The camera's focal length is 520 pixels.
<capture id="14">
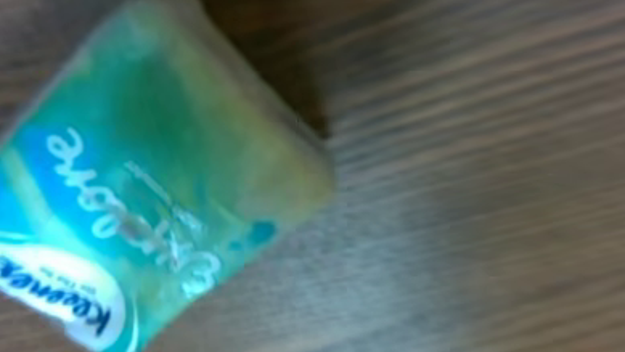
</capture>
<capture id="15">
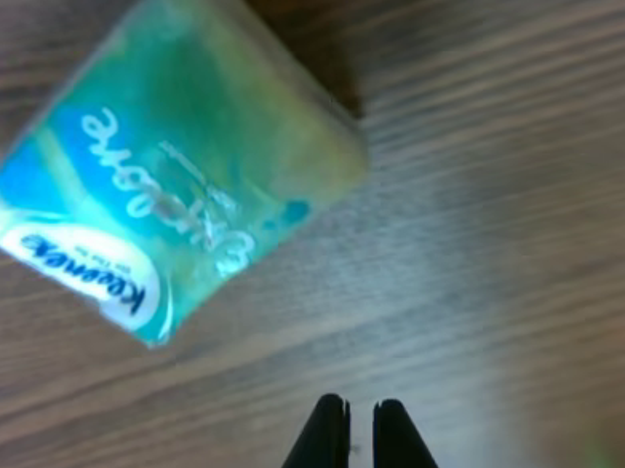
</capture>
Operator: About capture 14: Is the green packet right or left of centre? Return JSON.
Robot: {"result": "left"}
